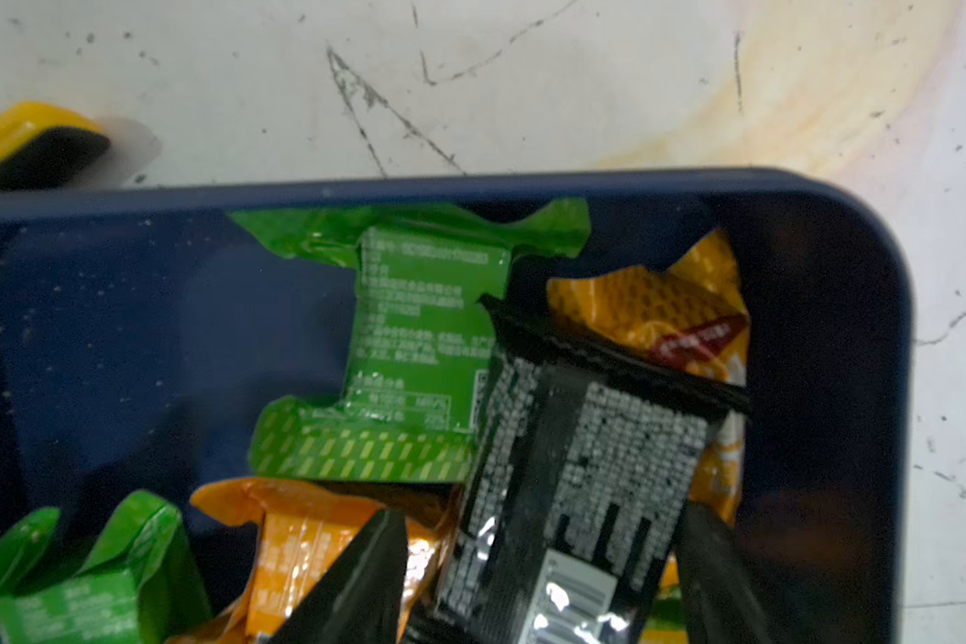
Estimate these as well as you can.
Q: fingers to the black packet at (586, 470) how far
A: 0.7 in.
